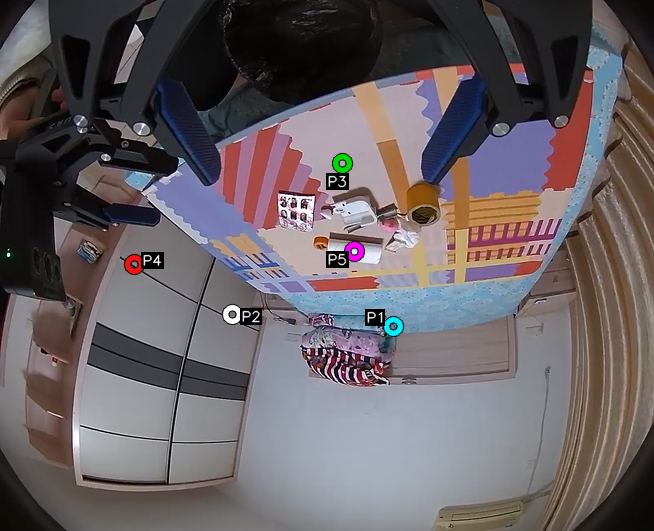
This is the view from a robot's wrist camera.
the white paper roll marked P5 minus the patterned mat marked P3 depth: 132mm
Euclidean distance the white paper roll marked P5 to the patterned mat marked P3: 181mm
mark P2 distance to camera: 2267mm
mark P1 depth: 1881mm
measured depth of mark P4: 1448mm
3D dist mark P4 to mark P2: 1086mm
